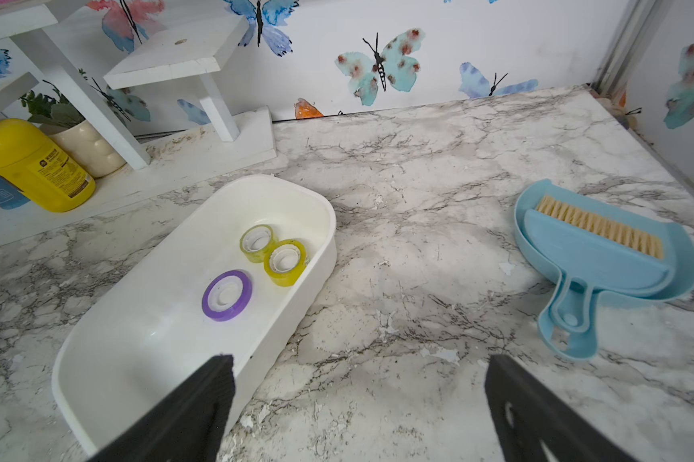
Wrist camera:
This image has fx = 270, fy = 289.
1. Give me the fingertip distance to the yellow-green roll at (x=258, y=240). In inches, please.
approximately 10.0 in
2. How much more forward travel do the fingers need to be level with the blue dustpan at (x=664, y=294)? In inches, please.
approximately 4.4 in
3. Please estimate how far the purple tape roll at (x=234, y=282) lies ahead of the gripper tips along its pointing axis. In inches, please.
approximately 7.0 in
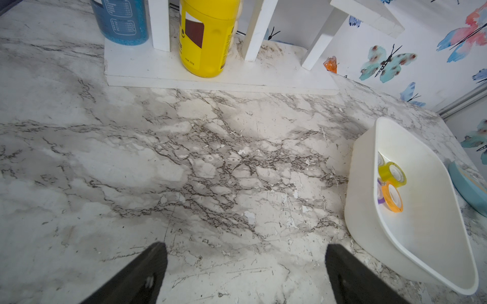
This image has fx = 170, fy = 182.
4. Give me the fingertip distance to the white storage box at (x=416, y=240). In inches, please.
approximately 13.4 in
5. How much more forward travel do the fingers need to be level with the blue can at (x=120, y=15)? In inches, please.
approximately 8.3 in
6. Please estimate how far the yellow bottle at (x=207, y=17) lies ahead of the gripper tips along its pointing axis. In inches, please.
approximately 7.4 in
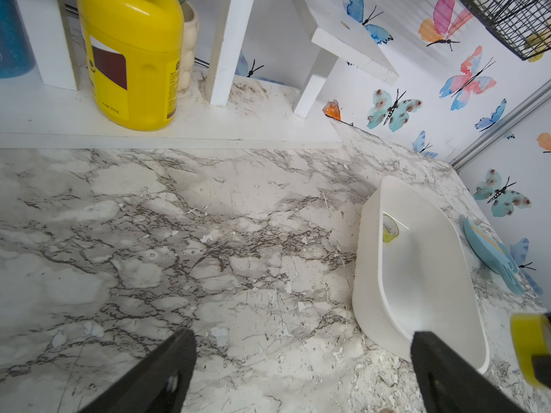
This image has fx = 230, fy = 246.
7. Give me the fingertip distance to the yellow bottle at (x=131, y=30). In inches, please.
approximately 9.2 in
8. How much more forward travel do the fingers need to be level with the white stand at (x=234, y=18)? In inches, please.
approximately 9.8 in
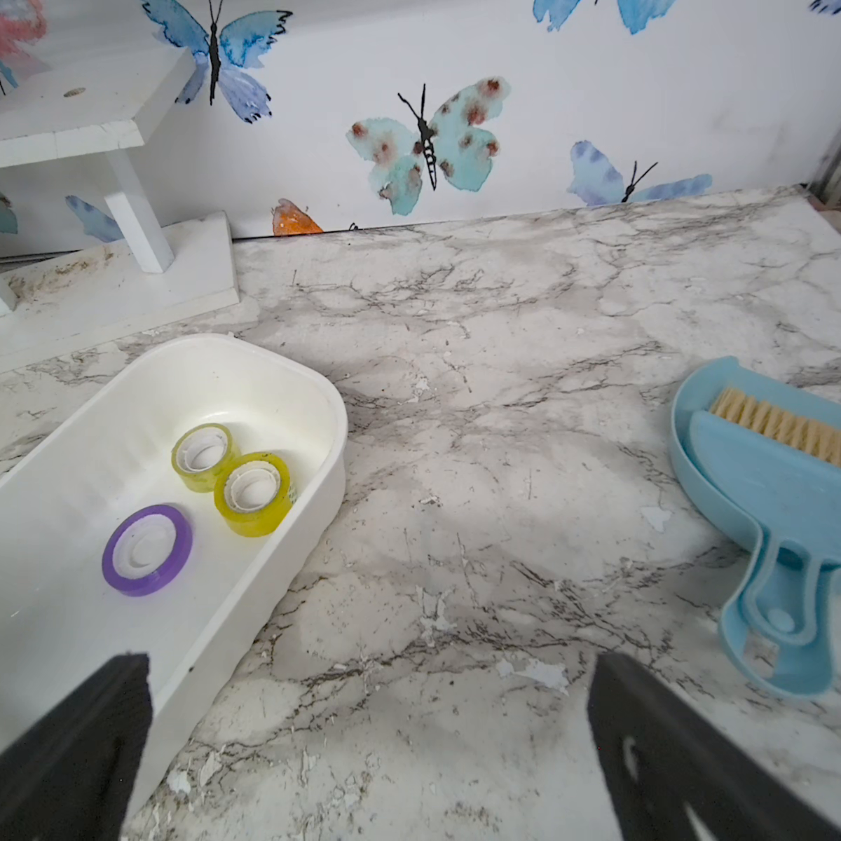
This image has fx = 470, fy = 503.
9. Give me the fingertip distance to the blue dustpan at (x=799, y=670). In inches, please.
approximately 7.8 in
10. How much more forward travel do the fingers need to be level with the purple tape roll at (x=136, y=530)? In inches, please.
approximately 6.7 in
